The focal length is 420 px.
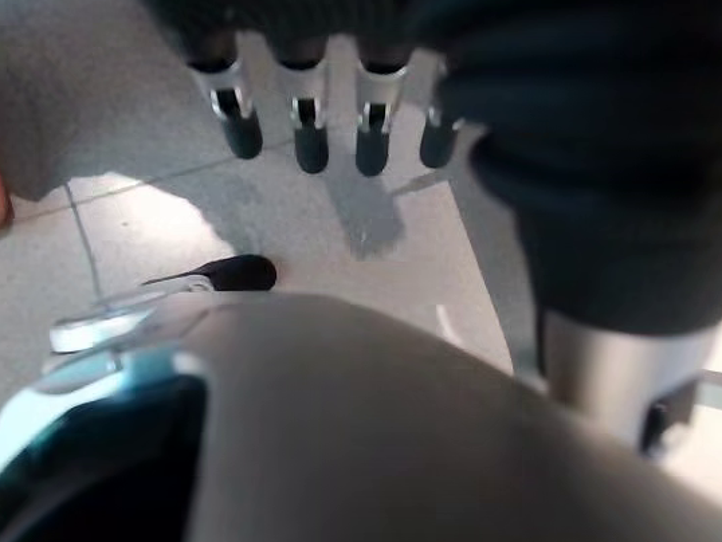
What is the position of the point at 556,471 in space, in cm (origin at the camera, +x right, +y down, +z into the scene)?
(3.7, 3.8, 7.6)

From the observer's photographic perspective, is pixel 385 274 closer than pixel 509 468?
No

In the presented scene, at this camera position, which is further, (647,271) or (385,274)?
(385,274)

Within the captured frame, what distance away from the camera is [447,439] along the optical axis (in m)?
0.09

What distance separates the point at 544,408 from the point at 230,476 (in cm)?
6.5

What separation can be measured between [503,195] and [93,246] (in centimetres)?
60.4

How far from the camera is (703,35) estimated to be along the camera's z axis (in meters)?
0.06

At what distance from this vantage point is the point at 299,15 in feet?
0.36

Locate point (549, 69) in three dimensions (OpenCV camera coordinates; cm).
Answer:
(2.7, -2.9, 6.3)

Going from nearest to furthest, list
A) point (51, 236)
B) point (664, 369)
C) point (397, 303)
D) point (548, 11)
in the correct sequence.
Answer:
1. point (548, 11)
2. point (664, 369)
3. point (51, 236)
4. point (397, 303)

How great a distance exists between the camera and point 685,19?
0.211ft

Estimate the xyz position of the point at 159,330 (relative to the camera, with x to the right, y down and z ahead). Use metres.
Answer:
(-0.081, 0.024, 0.168)

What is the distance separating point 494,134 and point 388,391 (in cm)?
6.4

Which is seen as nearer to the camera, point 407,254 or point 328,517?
point 328,517

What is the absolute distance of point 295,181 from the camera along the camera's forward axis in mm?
645

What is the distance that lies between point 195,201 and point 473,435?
58.3cm

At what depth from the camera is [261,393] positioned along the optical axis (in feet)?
0.33

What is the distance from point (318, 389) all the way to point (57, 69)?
67.0 centimetres

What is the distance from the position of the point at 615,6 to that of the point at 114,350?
0.14 meters

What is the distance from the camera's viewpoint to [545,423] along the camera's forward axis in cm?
8.6

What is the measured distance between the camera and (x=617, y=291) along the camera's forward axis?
8.8 cm

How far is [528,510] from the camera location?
7.1cm

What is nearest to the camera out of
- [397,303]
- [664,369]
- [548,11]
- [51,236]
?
[548,11]
